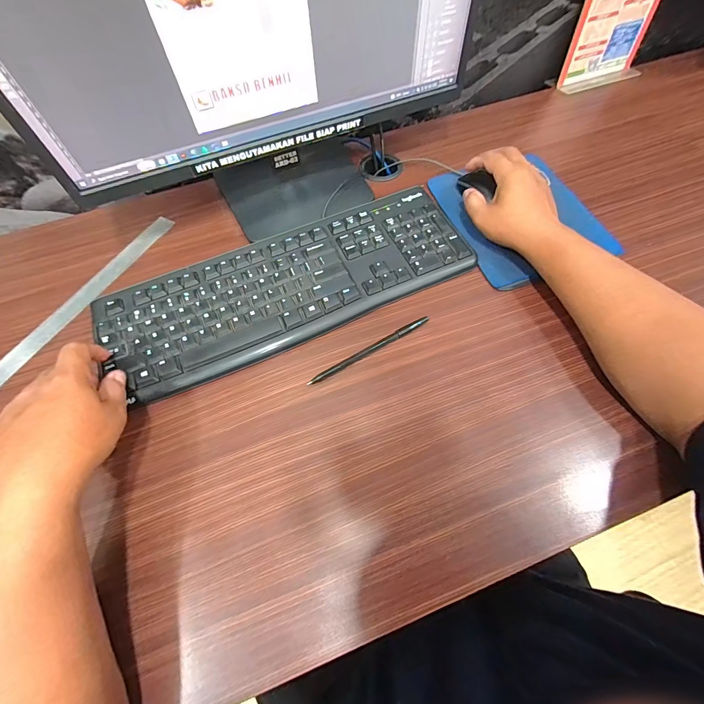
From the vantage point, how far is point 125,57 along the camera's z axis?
35.1cm

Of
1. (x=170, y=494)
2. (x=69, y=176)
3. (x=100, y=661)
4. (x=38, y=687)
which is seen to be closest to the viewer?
(x=38, y=687)

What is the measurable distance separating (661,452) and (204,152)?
0.564 metres

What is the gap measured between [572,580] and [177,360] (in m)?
0.570

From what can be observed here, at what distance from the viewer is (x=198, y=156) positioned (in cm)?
39.8

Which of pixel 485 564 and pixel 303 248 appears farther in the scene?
pixel 303 248

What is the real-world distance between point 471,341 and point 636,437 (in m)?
0.176

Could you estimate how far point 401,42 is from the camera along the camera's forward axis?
1.319 ft

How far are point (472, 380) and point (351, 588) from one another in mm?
221

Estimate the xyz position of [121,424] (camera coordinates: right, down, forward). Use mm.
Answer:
(-198, 63, 297)

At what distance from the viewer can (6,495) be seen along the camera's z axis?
225 millimetres

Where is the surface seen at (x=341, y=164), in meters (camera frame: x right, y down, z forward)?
(-0.015, -0.277, 0.511)

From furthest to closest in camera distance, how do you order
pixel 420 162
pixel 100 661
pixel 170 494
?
1. pixel 420 162
2. pixel 170 494
3. pixel 100 661

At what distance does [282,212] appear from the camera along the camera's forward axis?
0.476 m

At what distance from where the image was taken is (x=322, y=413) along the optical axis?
35.1 centimetres

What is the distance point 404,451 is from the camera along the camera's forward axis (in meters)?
0.329

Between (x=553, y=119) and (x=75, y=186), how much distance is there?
2.405 ft

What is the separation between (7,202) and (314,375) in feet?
1.672

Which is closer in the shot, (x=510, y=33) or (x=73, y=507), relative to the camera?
(x=73, y=507)

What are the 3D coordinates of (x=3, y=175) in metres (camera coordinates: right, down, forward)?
(-0.456, -0.231, 0.453)

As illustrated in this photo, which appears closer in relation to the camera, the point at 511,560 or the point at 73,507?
the point at 73,507

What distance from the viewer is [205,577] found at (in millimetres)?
288

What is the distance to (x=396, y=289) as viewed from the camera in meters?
0.401
